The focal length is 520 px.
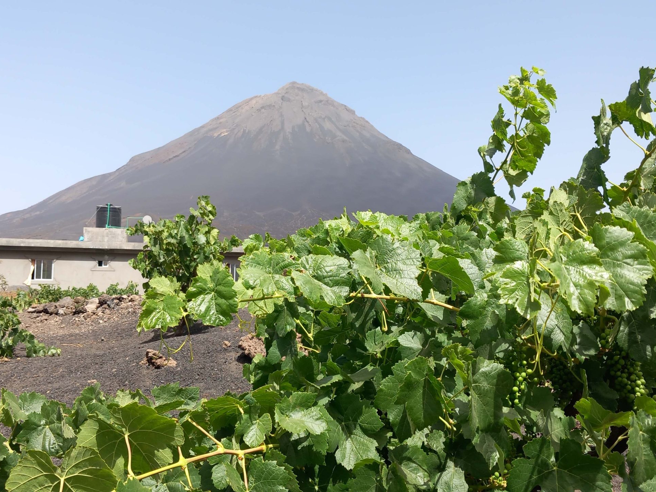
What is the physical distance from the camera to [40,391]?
17.6 feet

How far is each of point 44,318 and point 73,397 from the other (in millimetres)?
7890

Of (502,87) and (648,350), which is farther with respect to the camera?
(502,87)

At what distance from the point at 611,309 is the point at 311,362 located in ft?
2.25

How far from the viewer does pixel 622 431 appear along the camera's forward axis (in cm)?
161

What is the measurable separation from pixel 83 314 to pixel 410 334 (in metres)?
12.1

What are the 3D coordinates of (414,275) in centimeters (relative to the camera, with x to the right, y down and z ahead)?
(18, 6, 106)

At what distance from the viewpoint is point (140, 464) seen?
1017 mm

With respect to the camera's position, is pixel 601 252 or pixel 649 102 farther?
pixel 649 102

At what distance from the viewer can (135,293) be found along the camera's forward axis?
16880mm

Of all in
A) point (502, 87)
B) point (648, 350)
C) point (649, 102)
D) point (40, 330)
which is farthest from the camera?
point (40, 330)

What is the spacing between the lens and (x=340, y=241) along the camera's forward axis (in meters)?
1.21

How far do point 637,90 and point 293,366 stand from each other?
1211 millimetres

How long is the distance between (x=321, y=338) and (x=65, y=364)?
6.71 m

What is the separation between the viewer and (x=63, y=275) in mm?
21054

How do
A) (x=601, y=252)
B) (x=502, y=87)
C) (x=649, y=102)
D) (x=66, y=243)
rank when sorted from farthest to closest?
1. (x=66, y=243)
2. (x=502, y=87)
3. (x=649, y=102)
4. (x=601, y=252)

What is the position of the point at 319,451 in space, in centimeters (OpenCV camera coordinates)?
(-2, 45, 115)

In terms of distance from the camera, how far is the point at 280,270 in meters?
1.14

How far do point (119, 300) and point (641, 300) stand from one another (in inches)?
507

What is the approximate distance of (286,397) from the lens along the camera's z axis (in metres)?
1.21

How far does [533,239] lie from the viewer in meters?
0.93

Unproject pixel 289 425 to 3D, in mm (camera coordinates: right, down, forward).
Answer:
(-77, 364, 1065)
